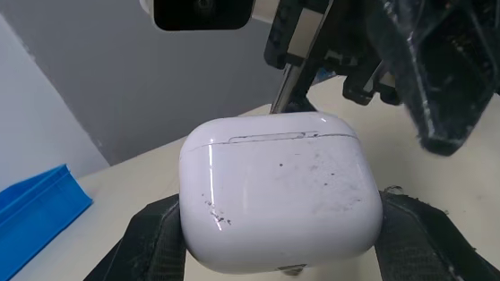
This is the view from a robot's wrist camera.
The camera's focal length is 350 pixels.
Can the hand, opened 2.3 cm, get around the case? No.
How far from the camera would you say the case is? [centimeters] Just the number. 8.4
